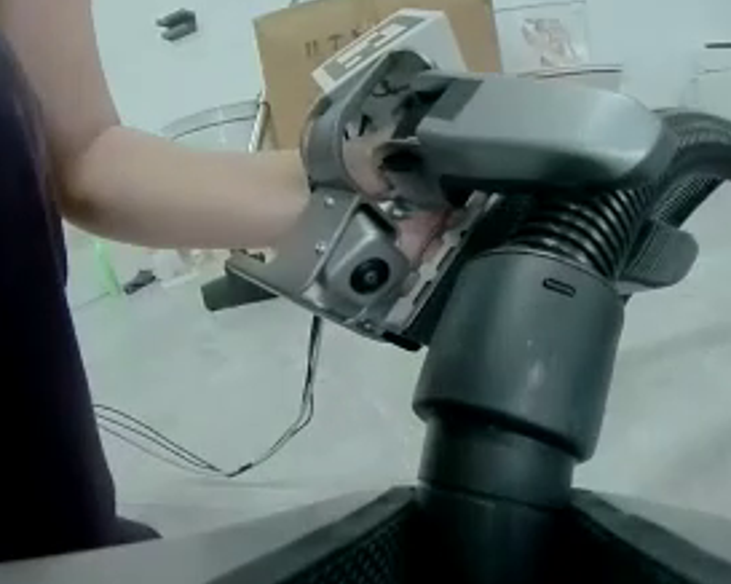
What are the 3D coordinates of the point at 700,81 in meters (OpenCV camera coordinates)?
(1.211, -0.831, 1.078)

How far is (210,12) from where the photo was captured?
1.750 metres

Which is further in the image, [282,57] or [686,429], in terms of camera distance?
[282,57]

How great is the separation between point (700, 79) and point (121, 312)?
2.224 meters

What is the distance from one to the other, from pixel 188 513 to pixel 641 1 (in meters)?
2.121

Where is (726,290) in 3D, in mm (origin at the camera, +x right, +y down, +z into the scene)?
(541, -1, 454)

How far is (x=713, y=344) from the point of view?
369 millimetres

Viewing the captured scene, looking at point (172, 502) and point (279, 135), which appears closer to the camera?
point (172, 502)

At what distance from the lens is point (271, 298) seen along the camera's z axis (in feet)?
3.270

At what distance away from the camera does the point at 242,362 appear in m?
0.718

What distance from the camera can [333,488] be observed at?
392 mm

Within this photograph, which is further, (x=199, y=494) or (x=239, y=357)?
(x=239, y=357)

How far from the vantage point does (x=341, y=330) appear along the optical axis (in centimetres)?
72.5

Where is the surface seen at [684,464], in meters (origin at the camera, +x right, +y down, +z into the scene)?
(0.264, 0.156, 0.261)

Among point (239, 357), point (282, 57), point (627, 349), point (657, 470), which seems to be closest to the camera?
point (657, 470)

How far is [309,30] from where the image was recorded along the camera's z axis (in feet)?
2.823

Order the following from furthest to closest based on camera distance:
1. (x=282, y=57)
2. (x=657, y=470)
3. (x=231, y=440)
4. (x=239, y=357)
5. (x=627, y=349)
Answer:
(x=282, y=57) → (x=239, y=357) → (x=231, y=440) → (x=627, y=349) → (x=657, y=470)

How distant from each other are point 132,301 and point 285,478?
1242 mm

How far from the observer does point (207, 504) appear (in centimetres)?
42.1

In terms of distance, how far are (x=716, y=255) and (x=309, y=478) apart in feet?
2.513

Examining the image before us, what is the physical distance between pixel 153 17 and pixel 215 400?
2124mm

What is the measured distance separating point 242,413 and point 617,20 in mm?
1905

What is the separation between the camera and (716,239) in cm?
62.1
